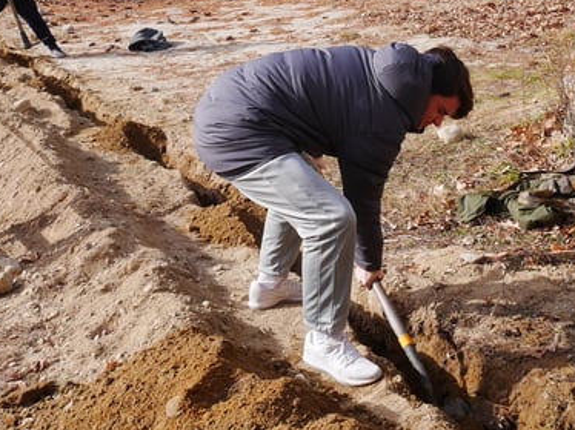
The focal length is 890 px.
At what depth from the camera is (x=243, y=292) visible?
17.1ft

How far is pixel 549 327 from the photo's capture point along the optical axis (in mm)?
4502

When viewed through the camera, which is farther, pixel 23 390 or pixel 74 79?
pixel 74 79

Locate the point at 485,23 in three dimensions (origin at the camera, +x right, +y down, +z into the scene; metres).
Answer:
(2.46, -2.39, 10.82)

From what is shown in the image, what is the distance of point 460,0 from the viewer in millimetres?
12849

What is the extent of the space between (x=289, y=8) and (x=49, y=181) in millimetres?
8481

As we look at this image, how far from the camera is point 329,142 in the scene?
3975 millimetres

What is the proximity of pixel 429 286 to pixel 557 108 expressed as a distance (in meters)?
2.40

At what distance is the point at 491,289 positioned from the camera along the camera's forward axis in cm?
493

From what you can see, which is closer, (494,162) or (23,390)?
(23,390)

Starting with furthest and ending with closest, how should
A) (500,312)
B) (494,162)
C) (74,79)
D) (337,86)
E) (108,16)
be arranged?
(108,16)
(74,79)
(494,162)
(500,312)
(337,86)

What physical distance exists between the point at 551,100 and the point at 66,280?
4.01 meters

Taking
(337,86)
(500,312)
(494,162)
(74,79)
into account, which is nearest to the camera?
(337,86)

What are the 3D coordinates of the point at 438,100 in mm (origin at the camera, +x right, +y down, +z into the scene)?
(644, -487, 3734)

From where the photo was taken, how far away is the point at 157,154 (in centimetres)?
802

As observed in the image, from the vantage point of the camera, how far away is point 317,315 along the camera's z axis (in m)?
4.11

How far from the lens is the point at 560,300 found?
473 centimetres

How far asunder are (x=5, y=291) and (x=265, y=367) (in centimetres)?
187

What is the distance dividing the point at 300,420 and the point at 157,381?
0.79m

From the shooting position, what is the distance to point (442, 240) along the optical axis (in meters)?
5.63

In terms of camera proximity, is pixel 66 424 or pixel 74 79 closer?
pixel 66 424

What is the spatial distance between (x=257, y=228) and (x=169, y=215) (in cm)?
61

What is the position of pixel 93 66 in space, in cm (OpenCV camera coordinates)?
(-229, -178, 1093)
